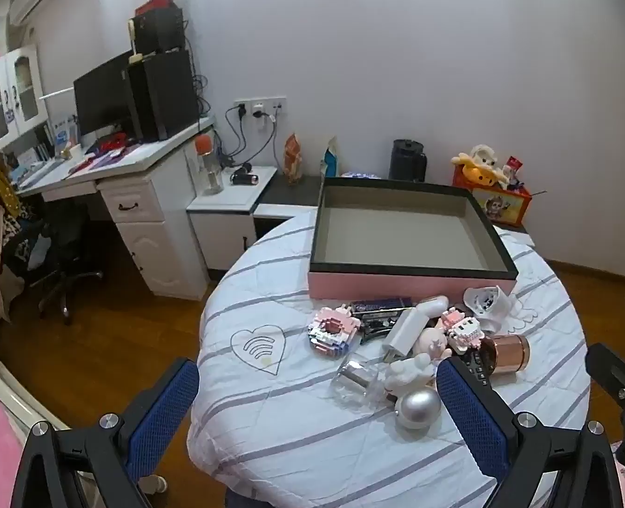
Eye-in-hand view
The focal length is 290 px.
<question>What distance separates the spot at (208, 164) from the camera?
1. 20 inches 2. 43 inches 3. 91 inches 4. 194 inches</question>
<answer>2. 43 inches</answer>
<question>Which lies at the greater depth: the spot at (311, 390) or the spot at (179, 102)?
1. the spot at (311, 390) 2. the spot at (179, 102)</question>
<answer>2. the spot at (179, 102)</answer>
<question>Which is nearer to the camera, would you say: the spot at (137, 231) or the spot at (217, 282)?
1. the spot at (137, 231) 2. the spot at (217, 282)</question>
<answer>1. the spot at (137, 231)</answer>
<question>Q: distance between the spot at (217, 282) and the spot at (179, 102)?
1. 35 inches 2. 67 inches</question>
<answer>1. 35 inches</answer>
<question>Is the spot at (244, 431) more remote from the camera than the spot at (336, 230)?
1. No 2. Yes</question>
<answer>1. No</answer>
